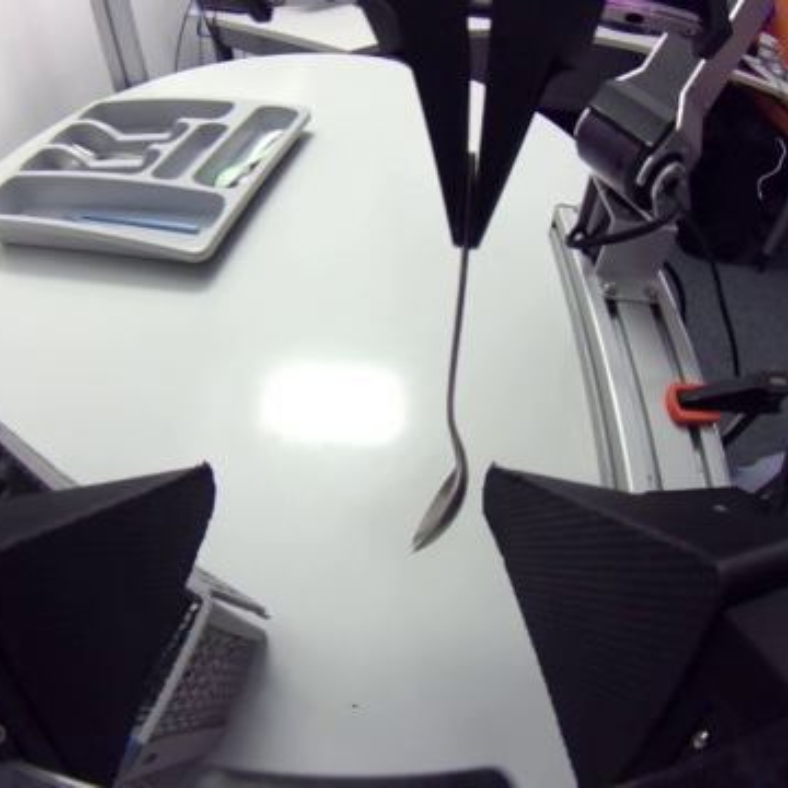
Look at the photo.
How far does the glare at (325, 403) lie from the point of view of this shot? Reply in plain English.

From where the picture was taken, the glare at (325, 403) is about 0.342 meters away.

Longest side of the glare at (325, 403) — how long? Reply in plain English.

Measured end to end, the glare at (325, 403) is approximately 0.101 meters.

